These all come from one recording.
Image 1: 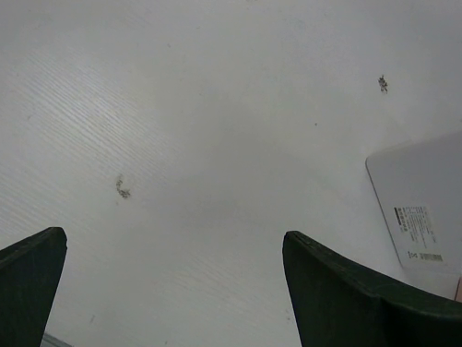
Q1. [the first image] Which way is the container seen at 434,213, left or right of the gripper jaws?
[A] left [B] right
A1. B

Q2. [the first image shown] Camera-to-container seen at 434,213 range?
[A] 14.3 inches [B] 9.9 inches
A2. A

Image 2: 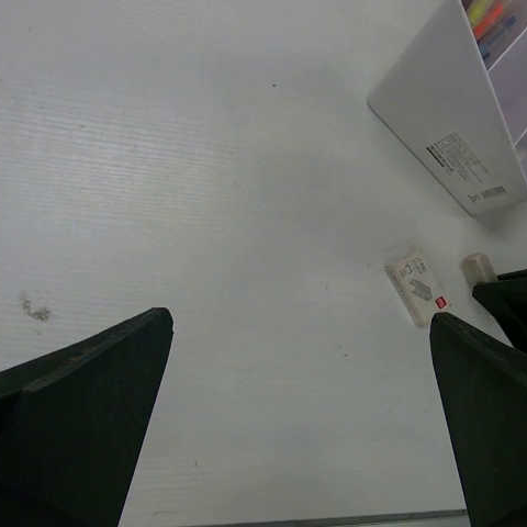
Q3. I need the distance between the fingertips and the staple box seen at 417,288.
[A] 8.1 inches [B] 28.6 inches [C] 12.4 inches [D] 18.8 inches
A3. A

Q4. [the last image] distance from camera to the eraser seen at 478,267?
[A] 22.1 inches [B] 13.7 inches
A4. B

